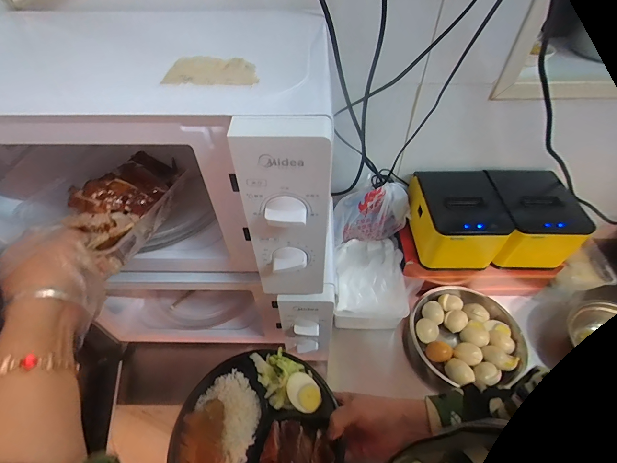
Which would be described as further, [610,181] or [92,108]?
[610,181]

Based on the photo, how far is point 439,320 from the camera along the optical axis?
0.651 meters

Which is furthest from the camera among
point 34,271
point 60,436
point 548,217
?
point 548,217

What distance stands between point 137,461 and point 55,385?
64.5cm

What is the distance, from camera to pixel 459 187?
1.904 feet

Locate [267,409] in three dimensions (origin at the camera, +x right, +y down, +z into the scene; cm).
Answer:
(-5.3, 22.8, 40.3)

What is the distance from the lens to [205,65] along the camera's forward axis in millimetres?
299

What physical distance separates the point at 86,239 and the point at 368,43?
16.81 inches

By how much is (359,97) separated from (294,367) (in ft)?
1.367

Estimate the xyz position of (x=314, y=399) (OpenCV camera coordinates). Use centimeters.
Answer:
(0.8, 21.5, 40.1)

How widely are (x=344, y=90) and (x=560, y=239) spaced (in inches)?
17.40

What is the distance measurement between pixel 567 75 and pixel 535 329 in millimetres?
500

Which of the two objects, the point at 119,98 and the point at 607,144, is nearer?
the point at 119,98

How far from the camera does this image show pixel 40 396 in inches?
8.41

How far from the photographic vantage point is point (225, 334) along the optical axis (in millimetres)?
621

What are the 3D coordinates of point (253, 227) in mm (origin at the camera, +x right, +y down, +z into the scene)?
(-54, -4, 310)

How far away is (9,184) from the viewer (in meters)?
0.428

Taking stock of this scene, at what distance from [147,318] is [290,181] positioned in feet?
1.747

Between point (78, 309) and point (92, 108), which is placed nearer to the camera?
point (78, 309)

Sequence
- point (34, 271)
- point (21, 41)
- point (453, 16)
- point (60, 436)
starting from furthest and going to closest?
point (21, 41)
point (453, 16)
point (34, 271)
point (60, 436)

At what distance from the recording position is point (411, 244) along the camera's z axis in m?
0.655

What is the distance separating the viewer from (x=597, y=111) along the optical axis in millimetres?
546

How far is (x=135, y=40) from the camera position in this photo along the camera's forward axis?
1.569 ft
